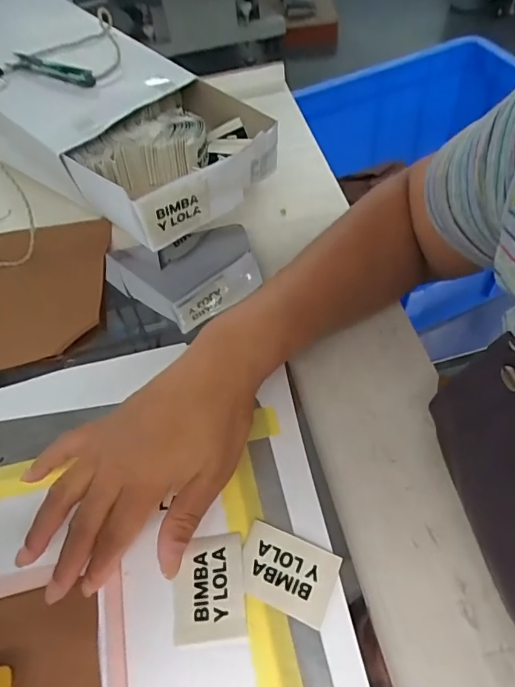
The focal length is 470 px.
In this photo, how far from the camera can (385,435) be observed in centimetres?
34.6

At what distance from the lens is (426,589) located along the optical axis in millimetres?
284

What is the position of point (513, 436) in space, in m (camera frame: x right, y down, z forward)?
(0.117, 0.043, 0.211)

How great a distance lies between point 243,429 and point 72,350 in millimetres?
192

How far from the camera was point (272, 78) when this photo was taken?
640mm

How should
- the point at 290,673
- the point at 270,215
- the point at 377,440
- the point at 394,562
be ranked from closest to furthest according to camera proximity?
the point at 290,673 → the point at 394,562 → the point at 377,440 → the point at 270,215

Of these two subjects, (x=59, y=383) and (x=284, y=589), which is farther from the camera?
(x=59, y=383)

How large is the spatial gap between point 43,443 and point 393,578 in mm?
262

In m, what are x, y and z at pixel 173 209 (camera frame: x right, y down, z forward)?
(-0.068, -0.109, 0.391)

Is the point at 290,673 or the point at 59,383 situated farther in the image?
the point at 59,383

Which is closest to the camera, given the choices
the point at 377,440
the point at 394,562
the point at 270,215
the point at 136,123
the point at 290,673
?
the point at 290,673

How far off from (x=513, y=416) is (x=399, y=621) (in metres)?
0.154

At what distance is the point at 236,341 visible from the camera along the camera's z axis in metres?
0.302

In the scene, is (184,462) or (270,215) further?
(270,215)

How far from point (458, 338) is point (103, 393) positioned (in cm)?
52.2

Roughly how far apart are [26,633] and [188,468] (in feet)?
0.452

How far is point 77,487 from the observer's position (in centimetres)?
27.6

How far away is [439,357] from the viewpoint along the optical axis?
0.675 meters

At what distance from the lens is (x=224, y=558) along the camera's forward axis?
0.935 ft

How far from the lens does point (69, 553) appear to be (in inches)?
10.73

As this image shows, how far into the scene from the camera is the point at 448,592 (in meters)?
0.282

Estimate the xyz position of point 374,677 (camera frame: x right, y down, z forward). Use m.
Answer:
(0.065, 0.185, 0.251)

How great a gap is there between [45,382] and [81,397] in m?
0.036
